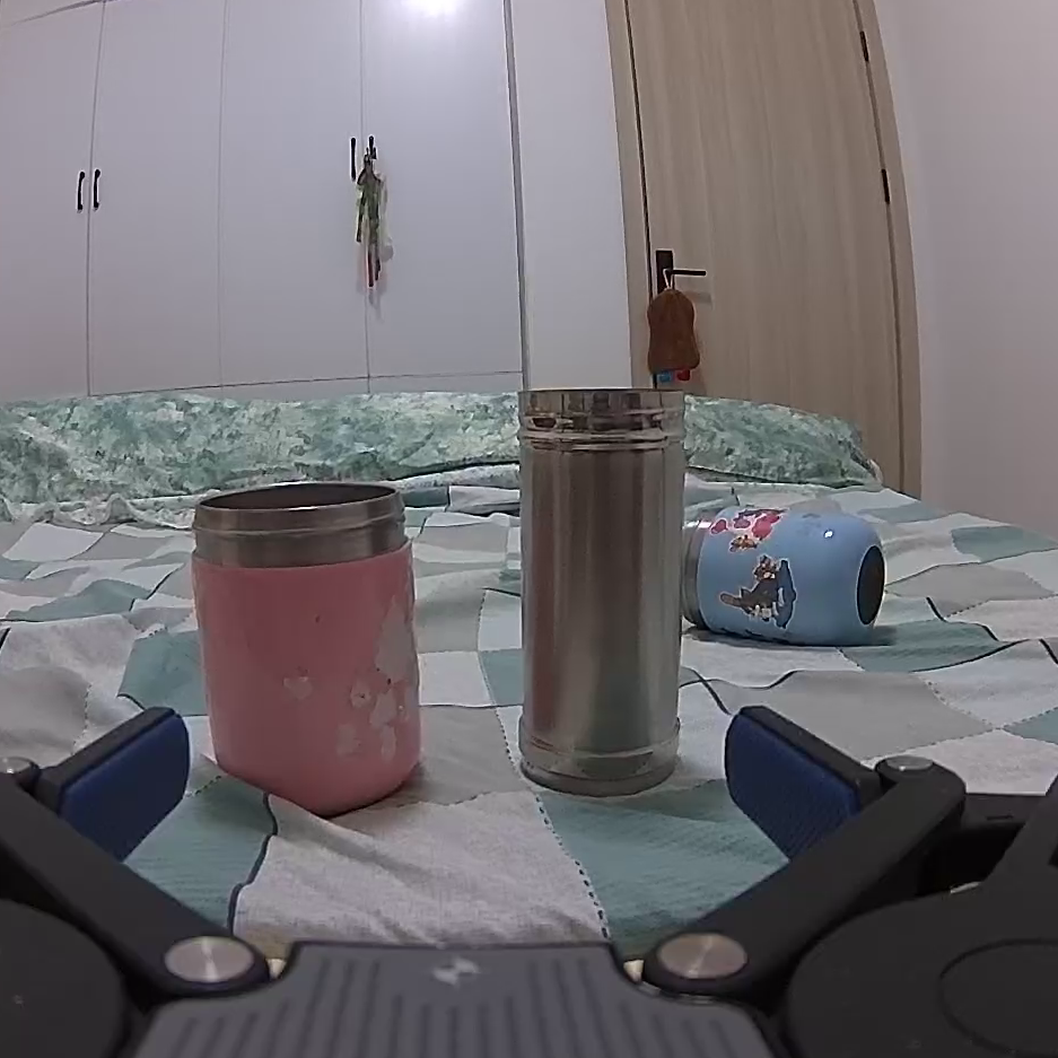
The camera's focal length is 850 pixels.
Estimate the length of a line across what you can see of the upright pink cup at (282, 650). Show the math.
Real span ~ 7.7 cm
Edges: (201, 655), (415, 644)
Span in the image = sqrt((415 - 201)**2 + (655 - 644)**2) = 214 px
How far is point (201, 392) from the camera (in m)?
2.37
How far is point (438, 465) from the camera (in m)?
1.15
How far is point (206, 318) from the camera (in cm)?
235.0
